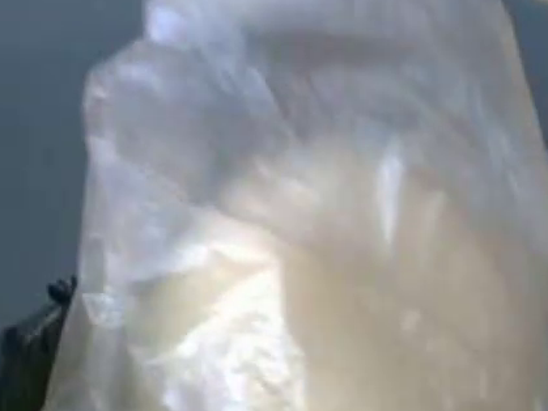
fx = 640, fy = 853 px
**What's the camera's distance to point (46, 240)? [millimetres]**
Roughly 161 millimeters from the viewpoint.

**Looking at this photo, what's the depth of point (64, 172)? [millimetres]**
Depth: 172 millimeters.

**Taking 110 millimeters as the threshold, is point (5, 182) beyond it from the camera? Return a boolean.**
true

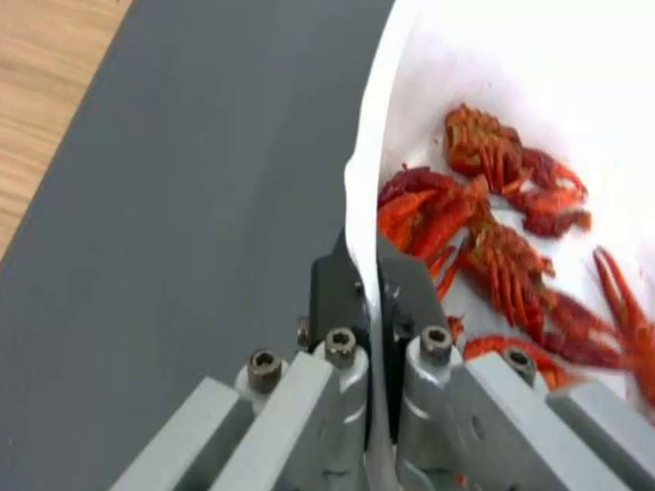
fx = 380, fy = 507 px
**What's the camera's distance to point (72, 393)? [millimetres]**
Roughly 153 millimeters from the viewpoint.

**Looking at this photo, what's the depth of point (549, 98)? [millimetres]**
Depth: 213 millimeters.

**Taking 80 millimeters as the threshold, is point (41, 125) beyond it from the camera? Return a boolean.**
true

